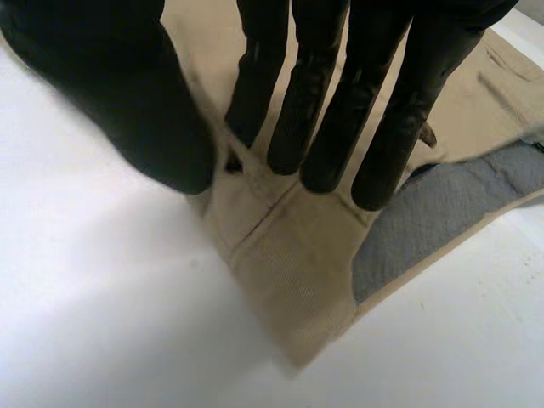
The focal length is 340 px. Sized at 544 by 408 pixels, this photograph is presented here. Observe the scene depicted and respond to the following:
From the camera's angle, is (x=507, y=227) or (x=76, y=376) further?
(x=507, y=227)

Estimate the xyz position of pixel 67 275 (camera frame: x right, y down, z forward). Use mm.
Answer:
(-82, 30, 135)

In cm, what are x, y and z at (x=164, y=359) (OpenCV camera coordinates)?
(-3.9, 5.8, 12.3)

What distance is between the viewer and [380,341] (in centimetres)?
13.9

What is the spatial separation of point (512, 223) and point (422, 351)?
0.106 m

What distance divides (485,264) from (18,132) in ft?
0.809

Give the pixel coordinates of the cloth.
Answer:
[289,256]

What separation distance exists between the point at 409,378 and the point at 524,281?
0.090 m

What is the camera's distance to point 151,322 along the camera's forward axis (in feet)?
0.422

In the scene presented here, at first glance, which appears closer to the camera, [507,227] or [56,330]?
[56,330]

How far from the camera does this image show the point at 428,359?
13.8 cm

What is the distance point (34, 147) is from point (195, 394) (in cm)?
13.7

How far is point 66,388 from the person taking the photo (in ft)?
0.382

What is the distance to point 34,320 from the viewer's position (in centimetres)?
12.5

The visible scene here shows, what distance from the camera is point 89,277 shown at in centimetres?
13.6

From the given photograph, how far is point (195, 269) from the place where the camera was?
144mm

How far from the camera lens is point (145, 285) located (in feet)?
0.446
